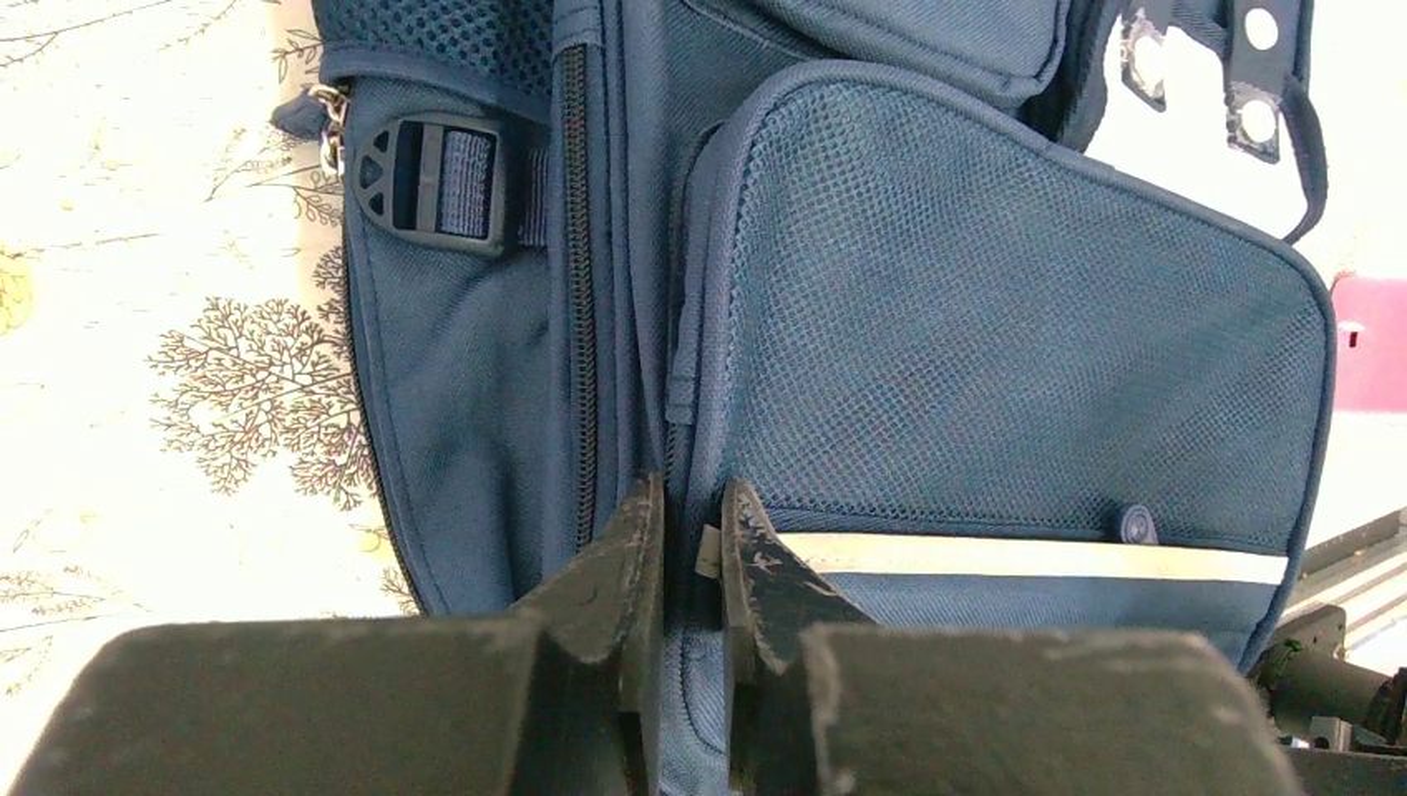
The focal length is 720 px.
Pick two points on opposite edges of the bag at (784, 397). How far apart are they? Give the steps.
Real size ≈ 30.0 cm
Edges: (364, 397), (1329, 397)
Size in pixels = 1329 − 364 = 965 px
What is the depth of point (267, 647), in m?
0.03
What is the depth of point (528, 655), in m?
0.03
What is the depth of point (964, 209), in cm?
16.4
